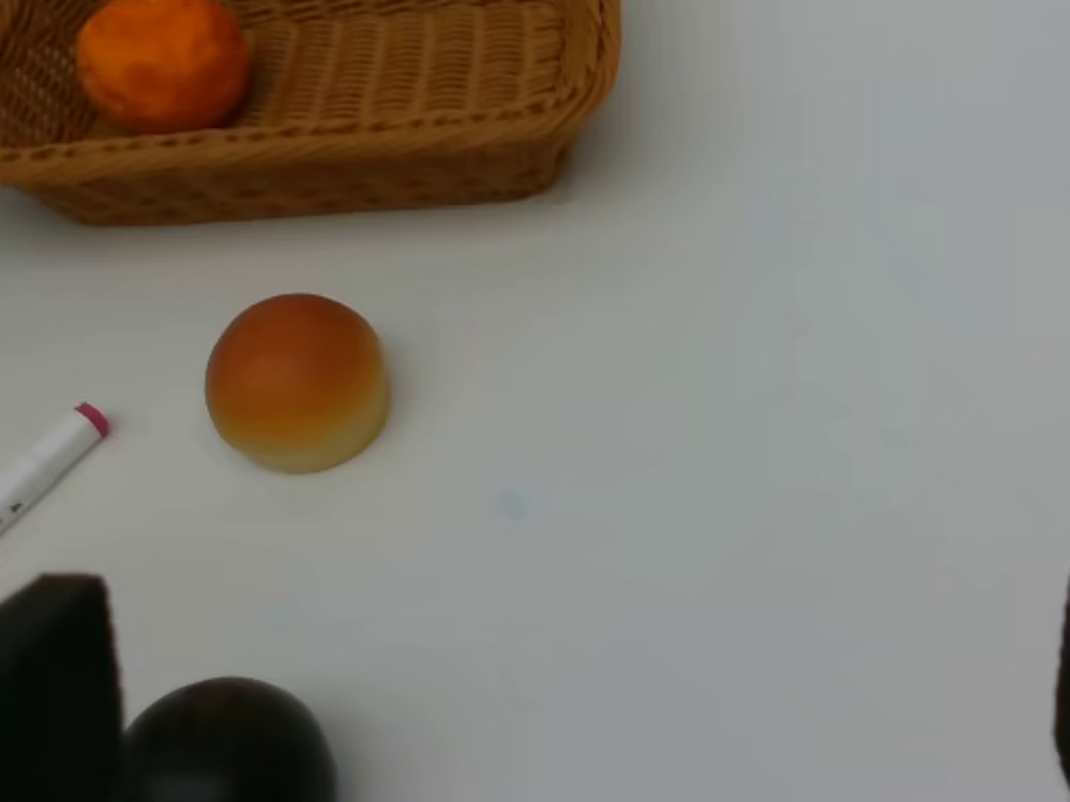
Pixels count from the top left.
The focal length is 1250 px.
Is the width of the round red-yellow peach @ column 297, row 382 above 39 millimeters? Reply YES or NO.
YES
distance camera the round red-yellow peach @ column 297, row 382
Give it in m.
0.436 meters
